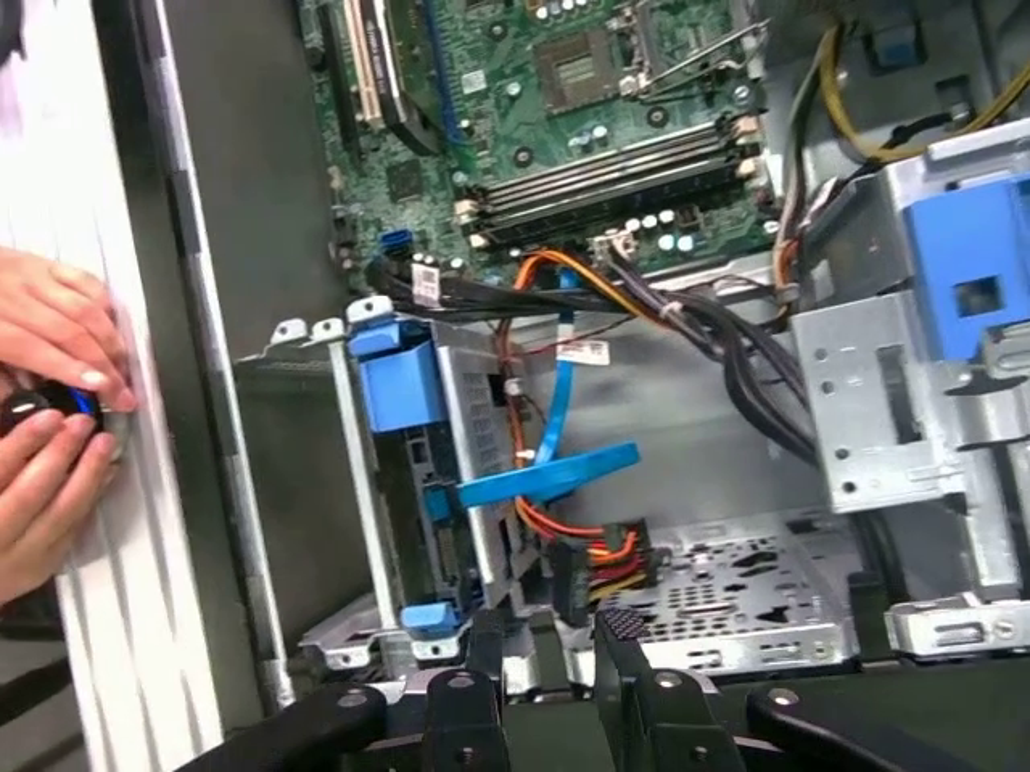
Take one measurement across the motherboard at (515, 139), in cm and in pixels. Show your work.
True size ≈ 25.0 cm
Opposite edges: (325, 144), (759, 134)
Apparent size = √((759 − 325)² + (144 − 134)²) = 434 px
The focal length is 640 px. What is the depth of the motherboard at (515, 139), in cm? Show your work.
Depth = focal length × true size ÷ apparent size = 640 × 25.0 ÷ 434 = 36.9 cm
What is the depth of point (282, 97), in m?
0.354
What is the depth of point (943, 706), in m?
0.173
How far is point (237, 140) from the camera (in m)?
0.297
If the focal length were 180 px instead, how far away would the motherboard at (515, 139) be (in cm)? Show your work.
Depth = focal length × true size ÷ apparent size = 180 × 25.0 ÷ 434 = 10.4 cm
